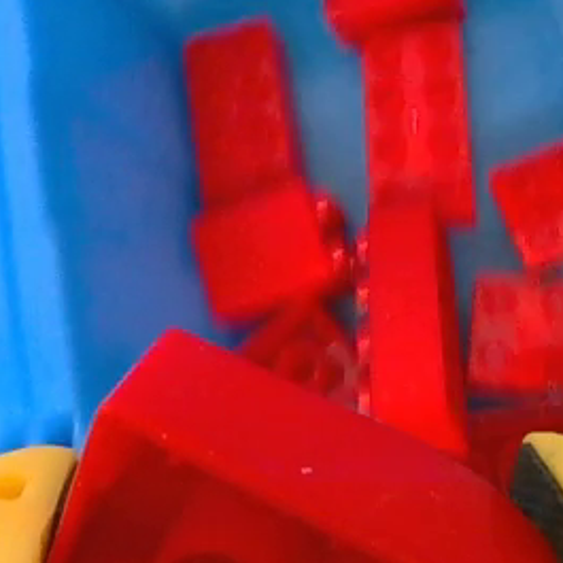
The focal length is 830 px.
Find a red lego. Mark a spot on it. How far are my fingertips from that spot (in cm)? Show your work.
Where the fingertips would meet: at (314, 481), depth ~ 9.3 cm
Red lego: at (256, 536), depth ~ 7.1 cm
Forward = object depth - fingertip depth = 7.1 - 9.3 = -2.2 cm
Right of the fingertips ~ -0.5 cm
Down from the fingertips ~ -0.4 cm
Total distance = sqrt(forward**2 + right**2 + down**2) = sqrt((-2.2)**2 + (-0.5)**2 + (-0.4)**2) = 2.3 cm
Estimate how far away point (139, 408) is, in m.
0.073
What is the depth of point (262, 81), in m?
0.274
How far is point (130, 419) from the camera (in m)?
0.072
